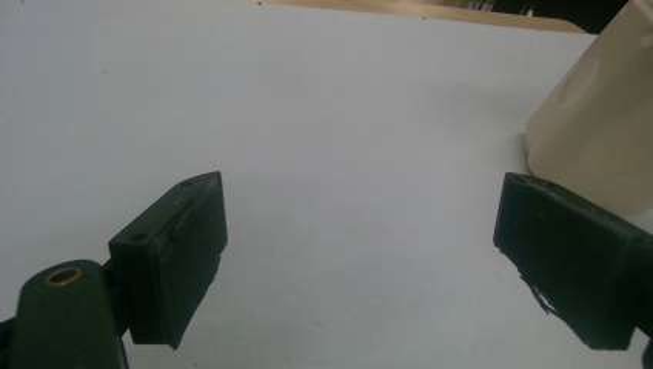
[request] Could you check which is nearer to the camera, the spot at pixel [433, 65] or the spot at pixel [202, 246]? Format: JSON
[reply] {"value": "spot at pixel [202, 246]"}
[request] Can you see whether the spot at pixel [498, 260] or the spot at pixel [33, 236] is farther from the camera? Format: JSON
[reply] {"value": "spot at pixel [498, 260]"}
[request] How far does the camera sit from the spot at pixel [607, 254] in centimeters? Format: JSON
[reply] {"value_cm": 6.6}
